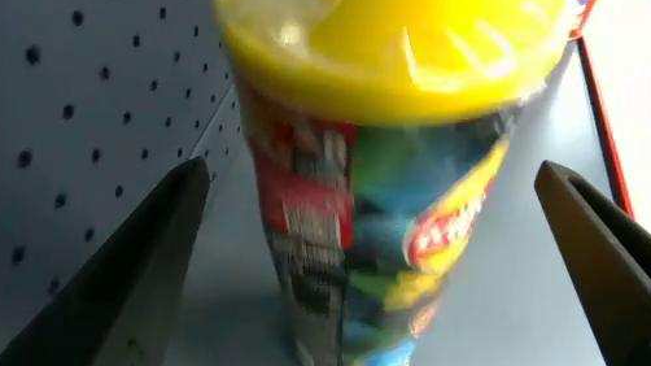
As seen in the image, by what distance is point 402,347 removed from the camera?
0.171 meters

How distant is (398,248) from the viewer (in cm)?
10.6

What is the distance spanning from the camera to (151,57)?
0.713 ft

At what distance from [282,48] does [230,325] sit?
0.704 feet

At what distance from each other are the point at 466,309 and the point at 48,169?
0.736 ft

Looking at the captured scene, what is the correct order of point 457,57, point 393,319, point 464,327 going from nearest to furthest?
point 457,57 → point 393,319 → point 464,327

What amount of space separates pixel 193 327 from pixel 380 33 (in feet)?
0.752

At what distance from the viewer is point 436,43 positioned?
7.2 centimetres

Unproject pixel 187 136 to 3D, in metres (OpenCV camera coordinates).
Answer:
(-0.085, -0.028, 0.268)

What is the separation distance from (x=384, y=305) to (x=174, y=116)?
173 mm

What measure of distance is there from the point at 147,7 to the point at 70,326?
6.91 inches

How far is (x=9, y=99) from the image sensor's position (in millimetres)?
151

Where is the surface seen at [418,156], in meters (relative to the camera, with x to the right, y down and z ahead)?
(0.018, -0.005, 0.081)

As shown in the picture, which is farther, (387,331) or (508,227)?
(508,227)

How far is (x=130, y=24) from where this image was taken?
0.198 metres

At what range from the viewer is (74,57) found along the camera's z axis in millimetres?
172

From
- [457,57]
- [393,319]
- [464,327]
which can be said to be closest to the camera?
[457,57]

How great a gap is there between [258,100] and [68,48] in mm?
126

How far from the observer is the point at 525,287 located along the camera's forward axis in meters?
0.258

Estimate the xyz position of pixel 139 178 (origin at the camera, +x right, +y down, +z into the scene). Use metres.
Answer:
(-0.097, -0.002, 0.227)

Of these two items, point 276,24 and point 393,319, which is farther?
point 393,319

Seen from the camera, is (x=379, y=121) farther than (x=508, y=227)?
No

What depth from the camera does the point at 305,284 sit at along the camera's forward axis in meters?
0.134
